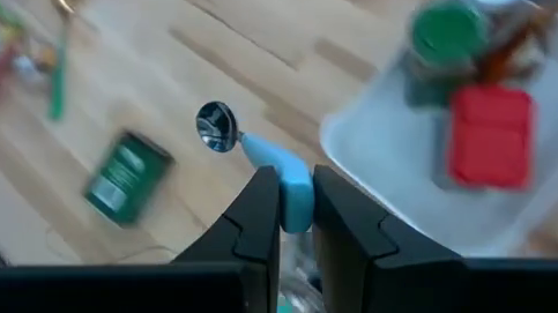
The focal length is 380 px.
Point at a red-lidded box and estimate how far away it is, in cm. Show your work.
Location: (491, 143)
Opposite edges: (489, 186), (493, 86)
Apparent span = sqrt((493 - 489)^2 + (186 - 86)^2) = 100 px
True span ≈ 6.5 cm
Distance = focal length * true span / apparent span = 380 * 6.5 / 100 = 24.7 cm
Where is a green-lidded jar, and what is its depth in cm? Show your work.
Location: (447, 25)
Opposite edges: (410, 49), (473, 61)
Apparent span = sqrt((473 - 410)^2 + (61 - 49)^2) = 64 px
True span ≈ 3.8 cm
Distance = focal length * true span / apparent span = 380 * 3.8 / 64 = 22.6 cm
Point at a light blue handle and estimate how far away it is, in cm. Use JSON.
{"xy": [296, 217], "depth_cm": 9.5}
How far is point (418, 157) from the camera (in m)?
0.324
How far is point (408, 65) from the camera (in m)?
0.267
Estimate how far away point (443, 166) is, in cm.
31.5
